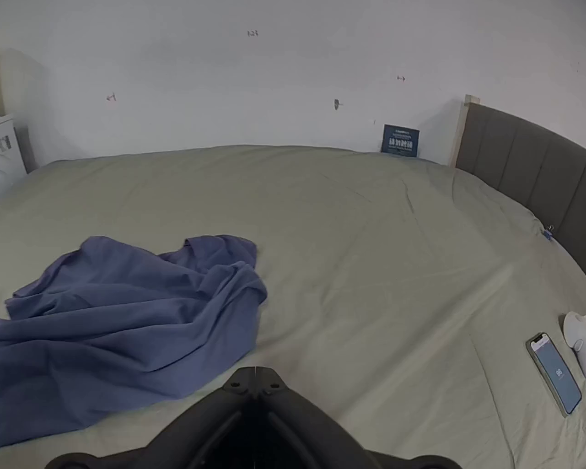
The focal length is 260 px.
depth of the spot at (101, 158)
About 870 millimetres

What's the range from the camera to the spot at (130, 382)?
About 174 millimetres

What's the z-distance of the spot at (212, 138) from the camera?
About 1018 millimetres

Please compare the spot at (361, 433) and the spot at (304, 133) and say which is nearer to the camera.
The spot at (361, 433)

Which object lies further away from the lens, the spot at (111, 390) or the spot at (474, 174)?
The spot at (474, 174)

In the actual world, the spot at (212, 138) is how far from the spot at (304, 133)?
About 388 millimetres

